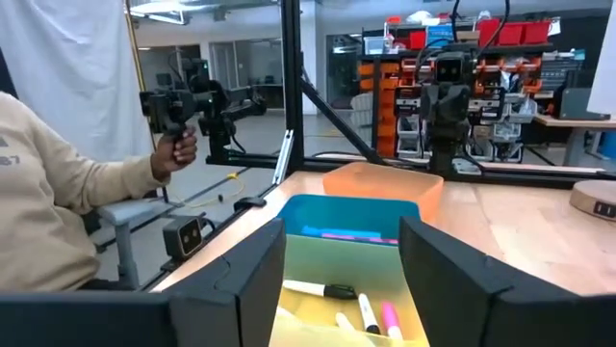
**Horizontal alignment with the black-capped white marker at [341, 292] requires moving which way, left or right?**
Right, as far as I can tell.

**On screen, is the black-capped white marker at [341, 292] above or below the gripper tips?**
The black-capped white marker at [341, 292] appears below the gripper tips in the image.

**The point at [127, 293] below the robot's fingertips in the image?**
Yes.

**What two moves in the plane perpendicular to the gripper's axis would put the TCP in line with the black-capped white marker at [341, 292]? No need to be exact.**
It's 2 cm right and 18 cm down.

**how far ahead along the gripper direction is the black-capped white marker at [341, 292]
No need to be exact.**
17 cm forward.

